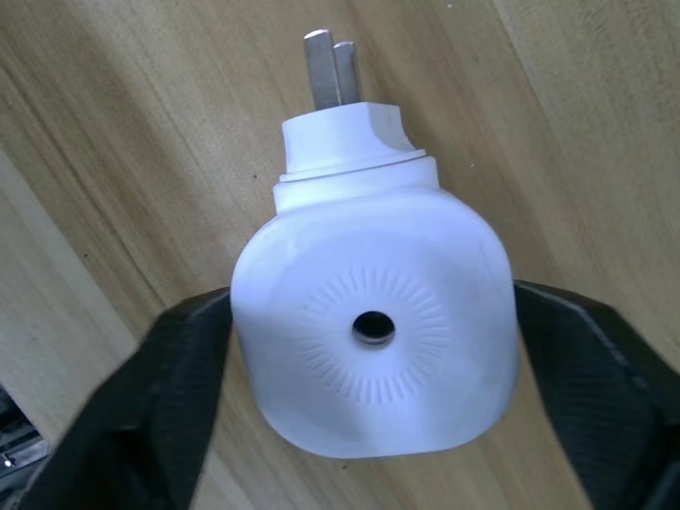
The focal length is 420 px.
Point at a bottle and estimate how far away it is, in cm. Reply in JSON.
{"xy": [374, 298], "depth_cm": 8.3}
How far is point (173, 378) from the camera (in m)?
0.066
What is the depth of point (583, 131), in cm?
11.3
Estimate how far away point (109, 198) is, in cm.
12.1
